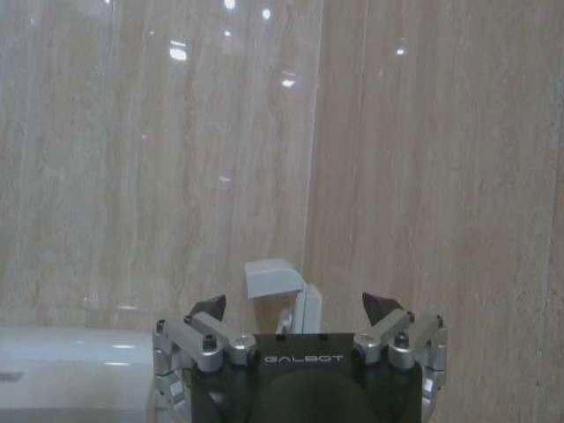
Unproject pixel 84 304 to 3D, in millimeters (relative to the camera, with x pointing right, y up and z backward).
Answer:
(-436, -148, -608)

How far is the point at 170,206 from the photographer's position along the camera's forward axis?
0.649 meters

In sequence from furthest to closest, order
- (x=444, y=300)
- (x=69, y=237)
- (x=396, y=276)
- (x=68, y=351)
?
(x=69, y=237)
(x=68, y=351)
(x=396, y=276)
(x=444, y=300)

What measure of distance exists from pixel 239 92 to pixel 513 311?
0.622 m

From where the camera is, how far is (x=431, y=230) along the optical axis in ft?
1.035

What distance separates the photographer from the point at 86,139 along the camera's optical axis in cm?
61.6

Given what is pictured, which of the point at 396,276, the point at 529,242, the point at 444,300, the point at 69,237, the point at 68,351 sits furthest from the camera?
the point at 69,237

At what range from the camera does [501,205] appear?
238mm

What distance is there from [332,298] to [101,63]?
634 mm

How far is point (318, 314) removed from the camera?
549 mm

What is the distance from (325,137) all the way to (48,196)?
607 mm

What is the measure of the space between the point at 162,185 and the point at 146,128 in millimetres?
104

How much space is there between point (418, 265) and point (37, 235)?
0.727 m

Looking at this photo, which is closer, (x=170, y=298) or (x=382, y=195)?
(x=382, y=195)

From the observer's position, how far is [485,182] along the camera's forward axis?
0.255m

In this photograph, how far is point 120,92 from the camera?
0.636 metres

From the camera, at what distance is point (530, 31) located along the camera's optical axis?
8.96 inches

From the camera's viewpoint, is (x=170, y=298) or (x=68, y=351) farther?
(x=170, y=298)

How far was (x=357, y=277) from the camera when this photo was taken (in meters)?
0.469

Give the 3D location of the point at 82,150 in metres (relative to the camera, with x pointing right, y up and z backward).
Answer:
(-0.444, 0.103, -0.614)

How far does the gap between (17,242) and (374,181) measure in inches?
28.20

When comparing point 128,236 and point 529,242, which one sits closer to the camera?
point 529,242

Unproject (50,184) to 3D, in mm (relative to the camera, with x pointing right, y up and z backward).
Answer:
(-501, 45, -599)
